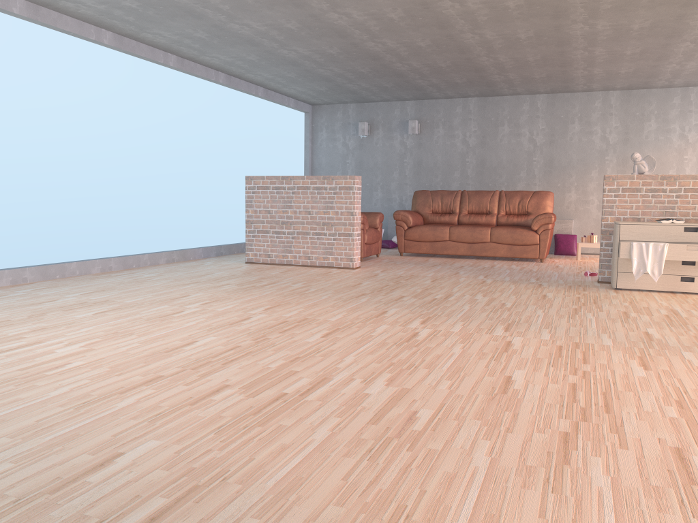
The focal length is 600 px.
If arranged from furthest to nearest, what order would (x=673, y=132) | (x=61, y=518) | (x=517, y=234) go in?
1. (x=673, y=132)
2. (x=517, y=234)
3. (x=61, y=518)

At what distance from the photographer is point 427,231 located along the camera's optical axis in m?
8.44

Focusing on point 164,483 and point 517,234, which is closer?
point 164,483

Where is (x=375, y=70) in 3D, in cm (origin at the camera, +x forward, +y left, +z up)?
(786, -34, 249)

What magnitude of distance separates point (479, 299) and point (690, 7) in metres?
3.16

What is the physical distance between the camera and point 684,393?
247 cm

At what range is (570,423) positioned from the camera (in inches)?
83.1

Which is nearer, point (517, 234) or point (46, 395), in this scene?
point (46, 395)

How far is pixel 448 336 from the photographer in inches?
136

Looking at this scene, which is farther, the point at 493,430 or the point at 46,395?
the point at 46,395

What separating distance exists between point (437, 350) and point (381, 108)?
25.7 feet

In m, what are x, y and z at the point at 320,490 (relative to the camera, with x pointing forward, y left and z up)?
(1.60, 0.08, -0.61)

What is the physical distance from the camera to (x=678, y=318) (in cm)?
413

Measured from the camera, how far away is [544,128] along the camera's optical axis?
371 inches

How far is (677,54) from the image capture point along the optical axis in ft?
22.3

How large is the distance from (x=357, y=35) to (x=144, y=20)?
2.10m

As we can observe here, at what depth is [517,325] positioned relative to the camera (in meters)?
3.82

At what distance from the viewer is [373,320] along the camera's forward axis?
391 cm

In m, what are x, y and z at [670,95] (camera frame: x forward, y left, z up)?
(8.77, -4.66, 2.41)

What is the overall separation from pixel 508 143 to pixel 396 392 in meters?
7.95

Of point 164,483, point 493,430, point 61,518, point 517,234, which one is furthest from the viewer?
point 517,234

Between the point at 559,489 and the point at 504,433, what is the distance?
399mm

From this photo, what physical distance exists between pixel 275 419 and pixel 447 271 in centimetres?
489
